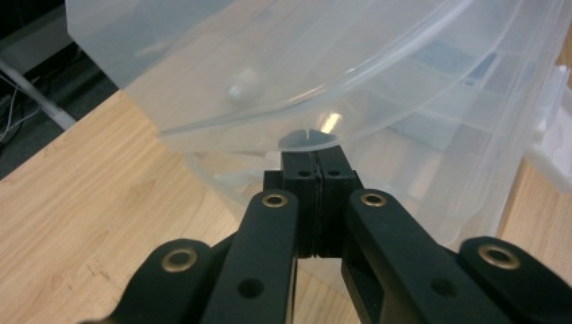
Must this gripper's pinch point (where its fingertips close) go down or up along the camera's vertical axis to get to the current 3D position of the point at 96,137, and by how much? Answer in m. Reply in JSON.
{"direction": "up", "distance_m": 0.035}

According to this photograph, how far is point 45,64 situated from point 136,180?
1859 mm

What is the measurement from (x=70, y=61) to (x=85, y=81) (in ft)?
0.753

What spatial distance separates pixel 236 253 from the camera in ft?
0.200

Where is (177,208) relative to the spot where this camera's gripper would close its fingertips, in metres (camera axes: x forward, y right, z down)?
(0.182, -0.119, 0.045)

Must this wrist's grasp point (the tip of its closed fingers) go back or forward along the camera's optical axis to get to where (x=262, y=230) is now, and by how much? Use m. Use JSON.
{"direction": "back", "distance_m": 0.043}

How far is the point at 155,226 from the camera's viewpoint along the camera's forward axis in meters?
0.286

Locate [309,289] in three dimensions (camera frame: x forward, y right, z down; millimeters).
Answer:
(232, 19, 101)

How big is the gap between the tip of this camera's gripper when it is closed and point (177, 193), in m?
0.231

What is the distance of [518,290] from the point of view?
52mm

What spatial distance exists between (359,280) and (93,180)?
1.148 feet

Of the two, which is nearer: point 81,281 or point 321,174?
point 321,174

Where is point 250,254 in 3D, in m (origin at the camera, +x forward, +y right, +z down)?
(0.061, -0.007, 0.019)

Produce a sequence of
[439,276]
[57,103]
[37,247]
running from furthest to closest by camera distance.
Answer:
[57,103] → [37,247] → [439,276]

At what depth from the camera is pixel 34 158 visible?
0.370 meters

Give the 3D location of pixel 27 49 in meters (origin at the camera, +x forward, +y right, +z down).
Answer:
(1.327, -1.179, -0.515)

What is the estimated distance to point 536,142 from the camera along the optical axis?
0.180 metres

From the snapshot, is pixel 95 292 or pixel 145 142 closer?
pixel 95 292

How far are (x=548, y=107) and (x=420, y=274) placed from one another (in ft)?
0.640

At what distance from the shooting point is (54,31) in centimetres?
137.1

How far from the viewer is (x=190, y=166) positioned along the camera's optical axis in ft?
1.047

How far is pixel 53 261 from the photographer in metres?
0.281

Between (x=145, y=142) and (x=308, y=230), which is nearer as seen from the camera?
(x=308, y=230)

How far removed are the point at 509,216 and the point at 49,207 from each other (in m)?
0.454

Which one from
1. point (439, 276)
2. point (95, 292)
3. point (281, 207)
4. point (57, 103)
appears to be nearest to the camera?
point (439, 276)

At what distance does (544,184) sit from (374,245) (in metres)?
0.279

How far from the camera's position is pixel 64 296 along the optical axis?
25.9 centimetres
